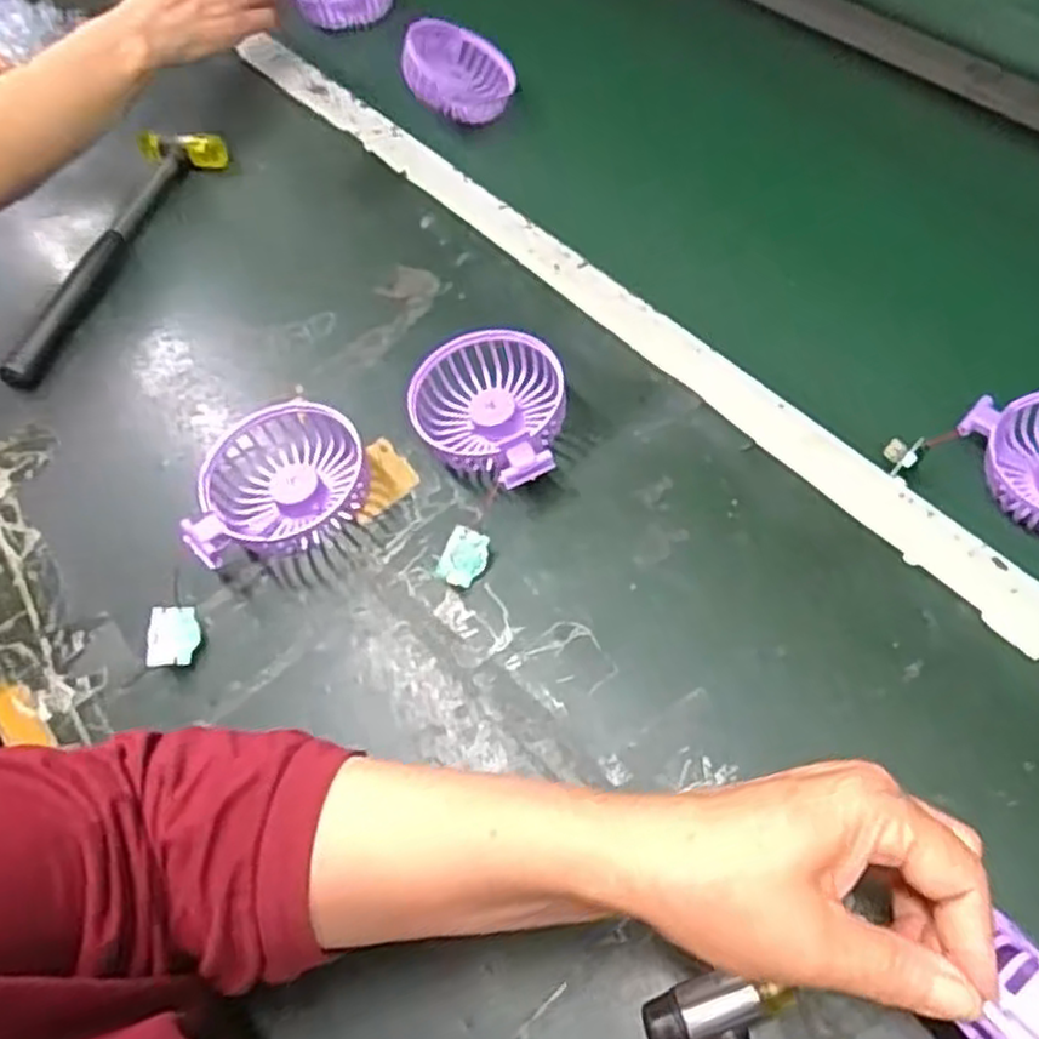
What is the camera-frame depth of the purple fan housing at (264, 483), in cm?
52.0
